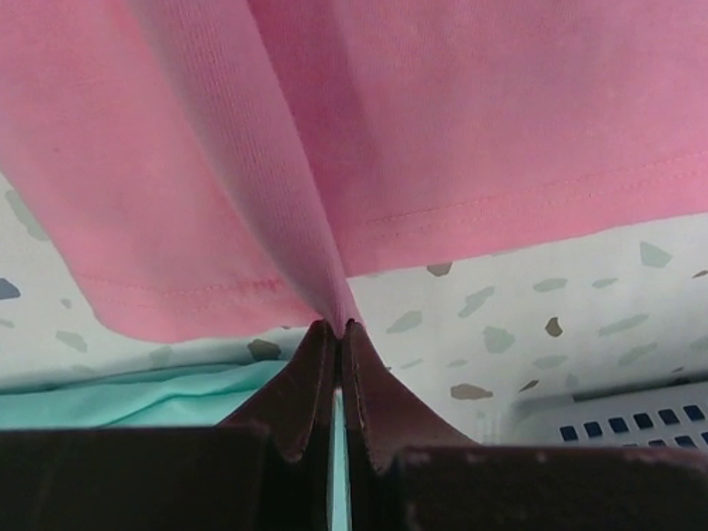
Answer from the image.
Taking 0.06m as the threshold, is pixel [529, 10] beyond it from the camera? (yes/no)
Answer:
Yes.
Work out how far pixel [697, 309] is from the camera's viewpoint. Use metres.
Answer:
0.217
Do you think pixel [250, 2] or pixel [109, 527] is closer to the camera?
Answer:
pixel [109, 527]
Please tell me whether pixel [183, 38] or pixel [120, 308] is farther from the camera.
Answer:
pixel [120, 308]
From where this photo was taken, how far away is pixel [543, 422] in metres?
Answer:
0.247
